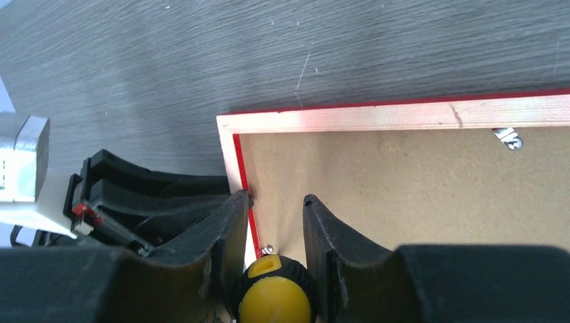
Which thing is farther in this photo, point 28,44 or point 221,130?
point 28,44

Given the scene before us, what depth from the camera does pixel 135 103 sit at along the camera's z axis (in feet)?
1.060

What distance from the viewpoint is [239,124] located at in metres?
0.233

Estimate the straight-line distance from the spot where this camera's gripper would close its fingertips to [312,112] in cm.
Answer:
7.8

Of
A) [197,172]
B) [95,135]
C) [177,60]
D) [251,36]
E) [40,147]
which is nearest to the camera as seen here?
[40,147]

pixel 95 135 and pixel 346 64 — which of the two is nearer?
pixel 346 64

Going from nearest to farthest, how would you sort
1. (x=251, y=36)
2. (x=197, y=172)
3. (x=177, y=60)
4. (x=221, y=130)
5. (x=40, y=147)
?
(x=40, y=147) < (x=251, y=36) < (x=221, y=130) < (x=177, y=60) < (x=197, y=172)

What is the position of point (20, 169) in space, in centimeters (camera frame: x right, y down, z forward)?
(-14.4, 0.2, 15.8)

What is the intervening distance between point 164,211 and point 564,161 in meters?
0.242

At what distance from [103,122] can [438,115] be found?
1.236 ft

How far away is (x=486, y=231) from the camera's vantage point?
0.586 ft

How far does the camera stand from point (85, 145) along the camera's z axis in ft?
1.345

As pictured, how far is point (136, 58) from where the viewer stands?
0.980 feet

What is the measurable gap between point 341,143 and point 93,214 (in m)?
0.173

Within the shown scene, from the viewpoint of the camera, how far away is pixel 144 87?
30.6 cm

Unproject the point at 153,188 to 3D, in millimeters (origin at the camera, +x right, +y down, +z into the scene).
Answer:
(-105, 19, 239)

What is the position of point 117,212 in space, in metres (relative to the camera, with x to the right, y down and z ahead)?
(-0.110, 0.032, 0.195)

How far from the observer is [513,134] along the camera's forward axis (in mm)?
156

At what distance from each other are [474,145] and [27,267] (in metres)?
0.196

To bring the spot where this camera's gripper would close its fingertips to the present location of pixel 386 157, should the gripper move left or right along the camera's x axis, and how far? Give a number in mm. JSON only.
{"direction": "right", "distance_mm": 74}

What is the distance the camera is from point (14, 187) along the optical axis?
0.160m

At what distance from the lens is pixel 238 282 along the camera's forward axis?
9.9cm

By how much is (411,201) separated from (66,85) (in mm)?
440

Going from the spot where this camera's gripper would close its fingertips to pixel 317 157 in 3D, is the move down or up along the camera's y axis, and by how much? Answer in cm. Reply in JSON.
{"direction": "up", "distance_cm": 2.4}

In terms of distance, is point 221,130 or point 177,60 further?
point 177,60

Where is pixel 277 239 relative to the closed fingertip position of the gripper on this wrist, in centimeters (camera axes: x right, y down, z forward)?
(-0.1, 5.1, 12.0)

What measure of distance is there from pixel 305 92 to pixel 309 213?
4.83 inches
